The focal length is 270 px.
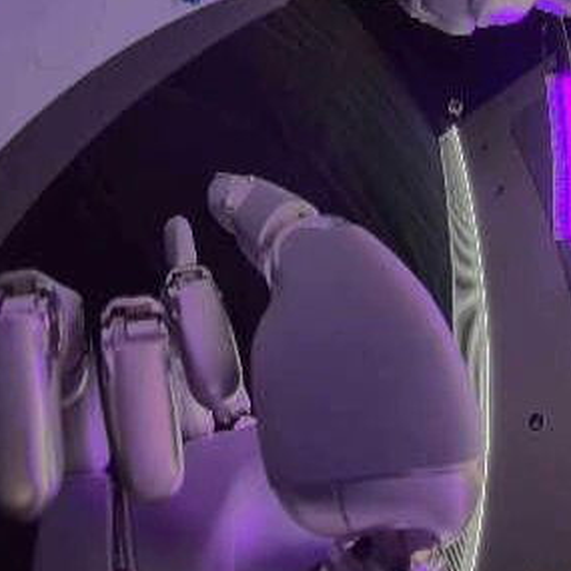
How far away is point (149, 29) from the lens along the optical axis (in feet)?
0.651

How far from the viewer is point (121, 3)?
13.9cm

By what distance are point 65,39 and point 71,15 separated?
1.6 centimetres

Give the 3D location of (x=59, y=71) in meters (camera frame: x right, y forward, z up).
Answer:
(-0.162, 0.127, 0.125)

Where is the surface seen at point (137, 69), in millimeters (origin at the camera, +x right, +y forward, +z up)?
(-170, 244, 203)

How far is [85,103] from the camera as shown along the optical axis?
0.636 feet

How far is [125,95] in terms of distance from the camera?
25.6cm

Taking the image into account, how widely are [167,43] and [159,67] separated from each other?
0.032 metres

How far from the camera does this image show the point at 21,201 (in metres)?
0.170

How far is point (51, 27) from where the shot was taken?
0.095 metres

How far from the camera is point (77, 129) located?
0.205m

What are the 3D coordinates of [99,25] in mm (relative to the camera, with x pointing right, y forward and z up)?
(-138, 135, 159)

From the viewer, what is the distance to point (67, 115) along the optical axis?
17.7 centimetres

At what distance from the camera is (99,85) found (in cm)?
19.8
